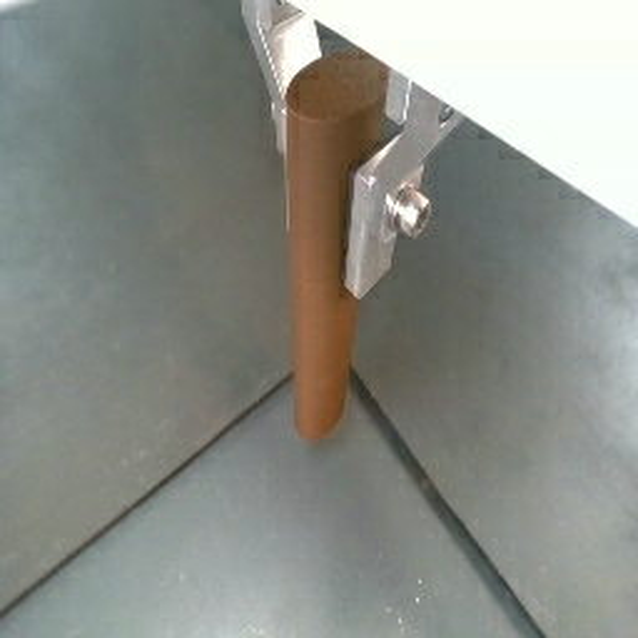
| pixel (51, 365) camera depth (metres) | 0.213 |
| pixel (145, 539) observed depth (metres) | 0.235 |
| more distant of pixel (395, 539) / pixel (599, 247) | pixel (395, 539) |
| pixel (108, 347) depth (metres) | 0.225 |
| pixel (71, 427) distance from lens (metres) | 0.220 |
